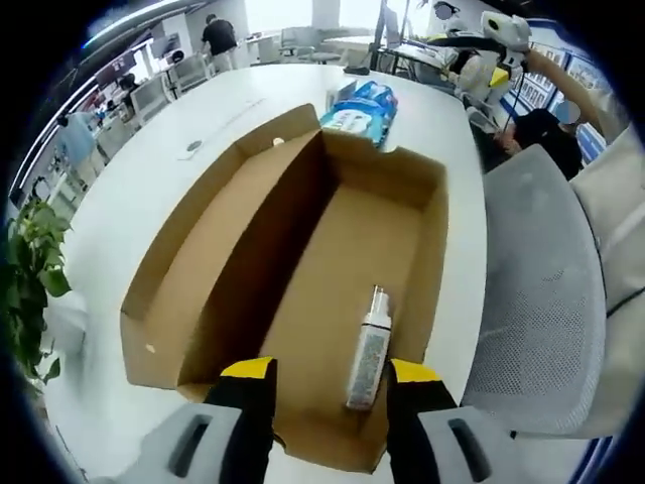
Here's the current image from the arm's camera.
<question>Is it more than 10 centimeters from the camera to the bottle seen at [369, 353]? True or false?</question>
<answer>True.</answer>
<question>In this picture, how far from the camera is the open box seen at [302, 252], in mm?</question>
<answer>Approx. 244 millimeters.</answer>
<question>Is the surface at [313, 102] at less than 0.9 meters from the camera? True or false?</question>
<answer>True.</answer>
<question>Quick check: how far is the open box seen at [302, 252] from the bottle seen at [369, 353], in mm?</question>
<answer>Approx. 133 millimeters.</answer>
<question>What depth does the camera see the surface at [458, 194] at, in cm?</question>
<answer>Approx. 29.8 centimeters.</answer>
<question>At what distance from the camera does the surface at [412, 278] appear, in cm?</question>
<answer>Approx. 22.2 centimeters.</answer>
